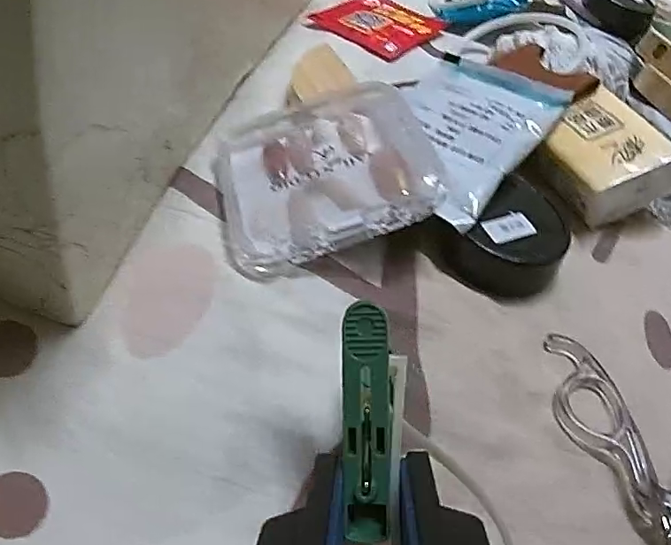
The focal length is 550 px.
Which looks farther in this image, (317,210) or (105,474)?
(317,210)

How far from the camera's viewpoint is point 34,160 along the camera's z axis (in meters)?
0.110

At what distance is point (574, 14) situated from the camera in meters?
0.319

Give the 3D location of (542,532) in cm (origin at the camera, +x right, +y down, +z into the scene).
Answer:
(5.9, 7.3, 13.4)

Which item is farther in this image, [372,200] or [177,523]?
[372,200]

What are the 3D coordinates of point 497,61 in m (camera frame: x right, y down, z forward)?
(0.081, -0.111, 0.259)

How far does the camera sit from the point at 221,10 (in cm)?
18.6

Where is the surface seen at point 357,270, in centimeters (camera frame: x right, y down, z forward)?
(0.8, -0.1, 19.1)

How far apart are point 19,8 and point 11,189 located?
0.168 ft

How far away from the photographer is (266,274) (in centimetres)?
18.4

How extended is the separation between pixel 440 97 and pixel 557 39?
104 millimetres

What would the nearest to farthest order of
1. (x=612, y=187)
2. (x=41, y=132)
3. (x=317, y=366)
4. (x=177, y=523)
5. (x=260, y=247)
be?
1. (x=41, y=132)
2. (x=177, y=523)
3. (x=317, y=366)
4. (x=260, y=247)
5. (x=612, y=187)

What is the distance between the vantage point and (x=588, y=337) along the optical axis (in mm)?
183

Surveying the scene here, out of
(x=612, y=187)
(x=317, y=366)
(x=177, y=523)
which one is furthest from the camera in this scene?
(x=612, y=187)

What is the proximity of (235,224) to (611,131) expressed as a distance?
0.558 ft

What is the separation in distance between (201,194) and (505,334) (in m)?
0.126

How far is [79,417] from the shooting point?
0.459 feet

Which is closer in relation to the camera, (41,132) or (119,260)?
(41,132)

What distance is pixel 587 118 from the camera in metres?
0.230

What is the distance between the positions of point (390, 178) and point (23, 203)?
122 mm

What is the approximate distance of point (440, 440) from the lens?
15.2cm

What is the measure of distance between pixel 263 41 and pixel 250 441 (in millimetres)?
209

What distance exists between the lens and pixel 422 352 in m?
0.172
